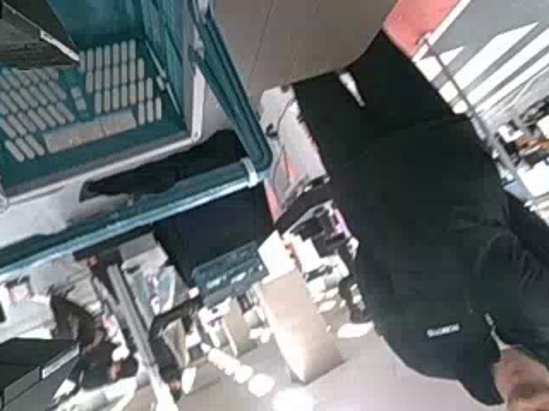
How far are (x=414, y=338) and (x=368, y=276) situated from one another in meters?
0.199

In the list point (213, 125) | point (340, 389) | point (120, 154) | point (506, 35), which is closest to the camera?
point (120, 154)

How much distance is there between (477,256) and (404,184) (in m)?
0.241

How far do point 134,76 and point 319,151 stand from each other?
81.3 cm

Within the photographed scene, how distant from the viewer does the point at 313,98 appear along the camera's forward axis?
1143 millimetres

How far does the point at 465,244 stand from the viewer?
90.3 centimetres

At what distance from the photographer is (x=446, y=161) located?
0.935 m

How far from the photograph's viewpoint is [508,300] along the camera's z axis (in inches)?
34.36

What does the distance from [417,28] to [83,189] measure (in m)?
2.490

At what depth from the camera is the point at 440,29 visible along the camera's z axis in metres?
2.780

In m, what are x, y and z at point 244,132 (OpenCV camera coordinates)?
(-0.019, -0.047, 0.238)

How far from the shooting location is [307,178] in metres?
2.049

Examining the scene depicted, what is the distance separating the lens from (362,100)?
3.668ft

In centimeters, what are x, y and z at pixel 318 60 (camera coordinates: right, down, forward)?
(8.0, -27.0, 69.7)

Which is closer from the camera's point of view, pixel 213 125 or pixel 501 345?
pixel 501 345

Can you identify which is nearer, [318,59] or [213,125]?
[318,59]

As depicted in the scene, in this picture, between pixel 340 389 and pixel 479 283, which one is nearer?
pixel 479 283

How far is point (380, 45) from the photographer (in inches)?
41.95

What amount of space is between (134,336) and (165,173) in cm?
116.2

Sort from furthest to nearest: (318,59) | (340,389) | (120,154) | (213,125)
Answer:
(340,389), (213,125), (318,59), (120,154)

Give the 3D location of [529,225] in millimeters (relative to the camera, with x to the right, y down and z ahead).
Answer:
(671, 52, 1002)

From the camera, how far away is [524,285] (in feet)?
2.841

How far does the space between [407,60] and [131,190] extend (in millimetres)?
1805
